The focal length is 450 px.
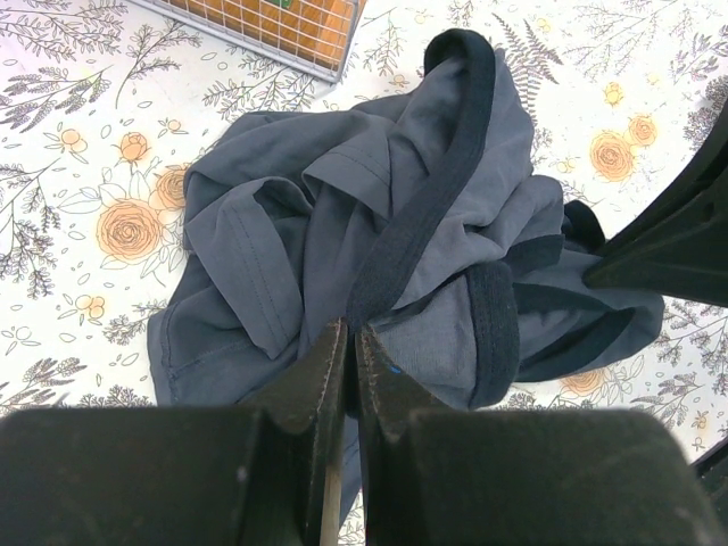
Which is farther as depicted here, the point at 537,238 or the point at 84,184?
the point at 84,184

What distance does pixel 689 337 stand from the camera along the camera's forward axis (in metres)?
0.347

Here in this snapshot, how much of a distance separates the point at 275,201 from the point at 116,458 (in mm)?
230

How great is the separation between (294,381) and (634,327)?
0.254 meters

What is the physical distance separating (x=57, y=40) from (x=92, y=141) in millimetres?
73

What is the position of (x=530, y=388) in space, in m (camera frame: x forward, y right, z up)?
(0.316, 0.125, -0.079)

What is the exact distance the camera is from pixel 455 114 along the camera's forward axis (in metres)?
0.237

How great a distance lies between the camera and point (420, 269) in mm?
159

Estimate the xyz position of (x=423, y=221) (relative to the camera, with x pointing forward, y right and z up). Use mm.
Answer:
(168, 26, 21)

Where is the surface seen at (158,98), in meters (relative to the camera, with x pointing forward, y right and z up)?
(0.296, -0.132, 0.120)

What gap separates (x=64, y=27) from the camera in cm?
29.1

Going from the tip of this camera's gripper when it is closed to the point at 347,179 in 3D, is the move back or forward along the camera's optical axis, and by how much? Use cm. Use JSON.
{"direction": "forward", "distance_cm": 7.8}

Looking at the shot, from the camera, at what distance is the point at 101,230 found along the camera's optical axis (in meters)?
0.278

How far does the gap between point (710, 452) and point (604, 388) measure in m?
0.093

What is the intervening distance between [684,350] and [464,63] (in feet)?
0.926

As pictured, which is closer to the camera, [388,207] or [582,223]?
[388,207]

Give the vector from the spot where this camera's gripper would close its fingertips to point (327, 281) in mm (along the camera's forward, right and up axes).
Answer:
(63, -12, 16)

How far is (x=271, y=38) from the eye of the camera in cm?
30.8

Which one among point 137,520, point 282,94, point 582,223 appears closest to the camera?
point 137,520

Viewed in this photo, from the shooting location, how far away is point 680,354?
1.127 feet

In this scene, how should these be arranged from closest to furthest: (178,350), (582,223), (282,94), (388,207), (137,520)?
(137,520) < (388,207) < (178,350) < (582,223) < (282,94)

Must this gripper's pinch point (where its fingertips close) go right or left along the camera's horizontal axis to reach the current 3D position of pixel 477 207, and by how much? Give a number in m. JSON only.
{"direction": "right", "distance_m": 0.054}

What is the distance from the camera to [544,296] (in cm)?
24.9

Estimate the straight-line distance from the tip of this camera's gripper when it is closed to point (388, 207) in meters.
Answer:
0.085

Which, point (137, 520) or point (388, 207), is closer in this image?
point (137, 520)

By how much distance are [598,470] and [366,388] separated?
0.205 feet

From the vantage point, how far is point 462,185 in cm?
18.9
